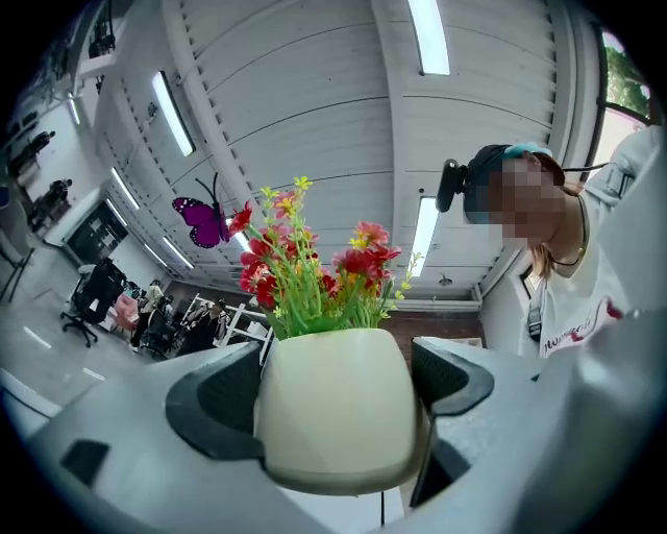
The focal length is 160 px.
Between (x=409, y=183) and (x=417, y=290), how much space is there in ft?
7.374

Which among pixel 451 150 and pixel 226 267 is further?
pixel 226 267

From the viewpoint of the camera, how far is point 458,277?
99.84 inches

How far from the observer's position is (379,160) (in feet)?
4.811

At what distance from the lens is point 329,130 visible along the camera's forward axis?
4.360 ft

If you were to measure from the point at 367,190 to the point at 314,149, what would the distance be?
767mm

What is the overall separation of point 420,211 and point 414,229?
0.631 meters

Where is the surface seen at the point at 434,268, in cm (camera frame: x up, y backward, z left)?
(-6.4, -250.5, -172.4)

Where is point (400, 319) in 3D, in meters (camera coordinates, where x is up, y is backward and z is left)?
(-1.124, -3.007, -1.334)

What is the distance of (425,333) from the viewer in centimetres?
269.8

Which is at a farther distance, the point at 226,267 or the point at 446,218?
the point at 226,267

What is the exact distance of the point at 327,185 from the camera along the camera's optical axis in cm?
181.8

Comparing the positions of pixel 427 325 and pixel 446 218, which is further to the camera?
pixel 427 325

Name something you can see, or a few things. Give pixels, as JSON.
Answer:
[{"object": "flower pot", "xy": [336, 417]}, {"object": "purple butterfly", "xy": [202, 220]}]

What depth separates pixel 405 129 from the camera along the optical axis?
1.173 m

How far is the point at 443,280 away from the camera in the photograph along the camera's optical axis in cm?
210.8

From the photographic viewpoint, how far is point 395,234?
6.317 feet

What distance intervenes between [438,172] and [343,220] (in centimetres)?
132.8
